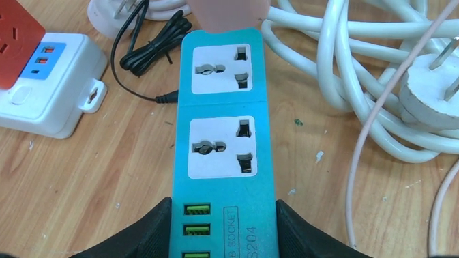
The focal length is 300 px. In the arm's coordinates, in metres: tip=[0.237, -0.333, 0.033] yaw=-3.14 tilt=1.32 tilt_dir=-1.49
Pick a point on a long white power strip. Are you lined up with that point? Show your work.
Long white power strip: pixel (58, 91)
Spot straight below the gripper: (227, 203)
Offset right in the image: about -0.122 m
Offset up in the image: about 0.086 m
Image right, in the arm's axes = (cos(yaw), sin(yaw)) = (cos(-3.14), sin(-3.14)) = (-1.000, -0.002)
Image up, in the arm's axes = (-sin(yaw), cos(yaw)) = (0.002, -1.000)
Move = offset right * image right + offset up * image up = -0.122 * (-1.000, -0.002) + 0.086 * (0.002, -1.000) = (0.122, -0.086) m
Target = tip + move = (0.237, -0.333) + (0.122, -0.086) = (0.359, -0.419) m
Distance to move = sqrt(0.122^2 + (-0.086)^2) = 0.149 m
Lined up (within 0.02 m)? 0.149 >= 0.02, so no
